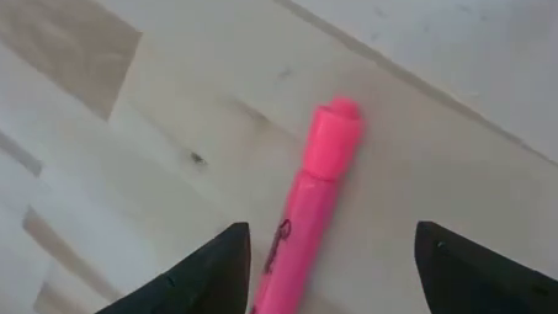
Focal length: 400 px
Relative to the gripper's fingertips, the pink highlighter is positioned one centimetre left, three centimetres down and four centimetres forward.
